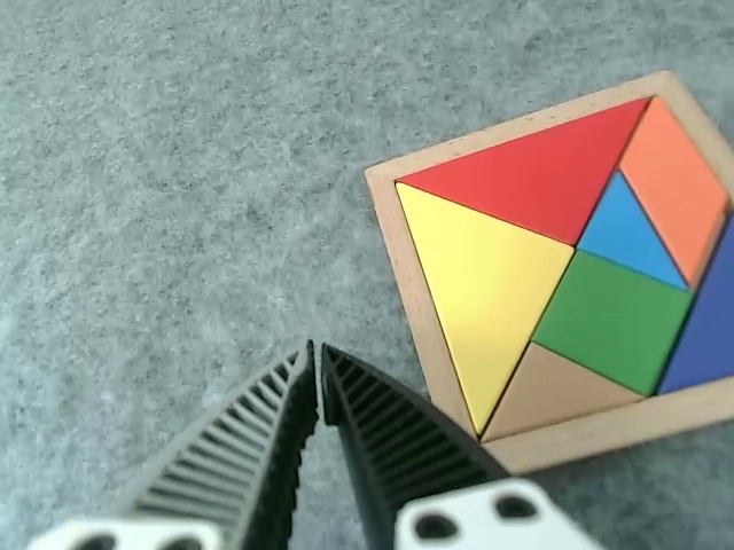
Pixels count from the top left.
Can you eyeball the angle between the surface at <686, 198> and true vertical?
89°.
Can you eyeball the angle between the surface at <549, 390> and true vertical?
88°.
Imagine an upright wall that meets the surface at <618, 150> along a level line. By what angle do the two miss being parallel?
88°.
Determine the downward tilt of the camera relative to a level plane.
62°.
